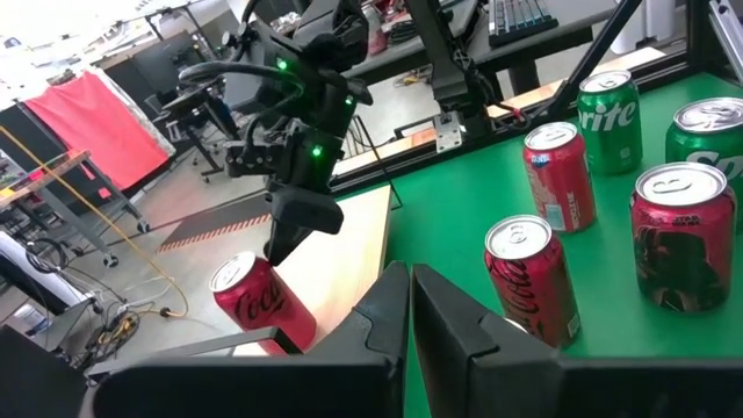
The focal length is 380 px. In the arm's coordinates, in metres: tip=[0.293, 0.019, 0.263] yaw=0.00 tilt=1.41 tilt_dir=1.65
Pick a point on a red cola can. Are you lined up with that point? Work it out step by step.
Red cola can: at (682, 201)
Where the gripper would land if it went straight down: below the picture
Error right in the picture ~ 0.171 m
Error up in the picture ~ 0.156 m
Picture right, in the arm's axes = (cos(yaw), sin(yaw)) = (cos(0.00), sin(0.00)) = (1.000, 0.000)
Picture up, in the arm's axes = (-sin(yaw), cos(yaw)) = (0.000, 1.000)
Move = error right * picture right + error up * picture up = 0.171 * (1.000, 0.000) + 0.156 * (0.000, 1.000) = (0.171, 0.156) m
Target = tip + move = (0.293, 0.019) + (0.171, 0.156) = (0.464, 0.175) m
Length of the move = sqrt(0.171**2 + 0.156**2) = 0.231 m
Lined up (within 0.02 m)? 0.231 >= 0.02, so no
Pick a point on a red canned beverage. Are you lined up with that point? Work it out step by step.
Red canned beverage: at (525, 254)
Where the gripper would land if it went straight down: below the picture
Error right in the picture ~ 0.054 m
Error up in the picture ~ 0.155 m
Picture right, in the arm's axes = (cos(yaw), sin(yaw)) = (cos(0.00), sin(0.00)) = (1.000, 0.000)
Picture up, in the arm's axes = (-sin(yaw), cos(yaw)) = (0.000, 1.000)
Move = error right * picture right + error up * picture up = 0.054 * (1.000, 0.000) + 0.155 * (0.000, 1.000) = (0.054, 0.155) m
Target = tip + move = (0.293, 0.019) + (0.054, 0.155) = (0.347, 0.174) m
Length of the move = sqrt(0.054**2 + 0.155**2) = 0.164 m
Lined up (within 0.02 m)? 0.164 >= 0.02, so no
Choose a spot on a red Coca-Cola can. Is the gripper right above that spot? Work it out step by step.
Red Coca-Cola can: at (253, 296)
Where the gripper would land if it went straight down: below the picture
Error right in the picture ~ -0.205 m
Error up in the picture ~ 0.204 m
Picture right, in the arm's axes = (cos(yaw), sin(yaw)) = (cos(0.00), sin(0.00)) = (1.000, 0.000)
Picture up, in the arm's axes = (-sin(yaw), cos(yaw)) = (0.000, 1.000)
Move = error right * picture right + error up * picture up = -0.205 * (1.000, 0.000) + 0.204 * (0.000, 1.000) = (-0.205, 0.204) m
Target = tip + move = (0.293, 0.019) + (-0.205, 0.204) = (0.088, 0.223) m
Length of the move = sqrt((-0.205)**2 + 0.204**2) = 0.289 m
Lined up (within 0.02 m)? 0.289 >= 0.02, so no
